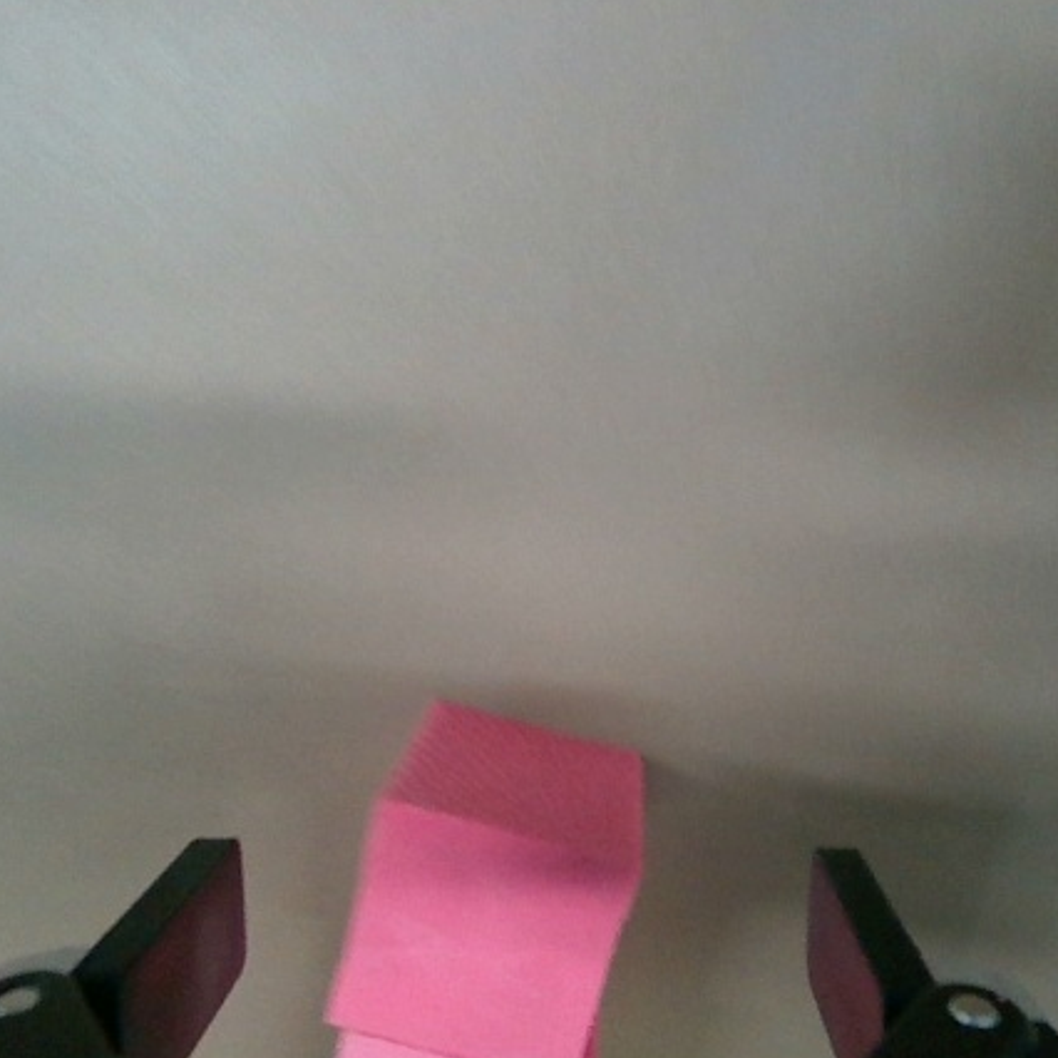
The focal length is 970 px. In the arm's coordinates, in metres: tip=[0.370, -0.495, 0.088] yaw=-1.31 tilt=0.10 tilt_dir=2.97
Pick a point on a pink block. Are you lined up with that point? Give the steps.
Pink block: pixel (500, 875)
Spot straight below the gripper: (567, 691)
Error right in the image ~ -0.012 m
Error up in the image ~ -0.021 m
Image right, in the arm's axes = (cos(yaw), sin(yaw)) = (cos(-1.31), sin(-1.31)) = (0.258, -0.966)
Image up, in the arm's axes = (-sin(yaw), cos(yaw)) = (0.966, 0.258)
Move = error right * image right + error up * image up = -0.012 * (0.258, -0.966) + (-0.021) * (0.966, 0.258) = (-0.023, 0.006) m
New position = tip + move = (0.370, -0.495) + (-0.023, 0.006) = (0.347, -0.489) m
Length of the move = sqrt((-0.023)**2 + 0.006**2) = 0.024 m
Lined up (within 0.02 m)? 0.024 >= 0.02, so no
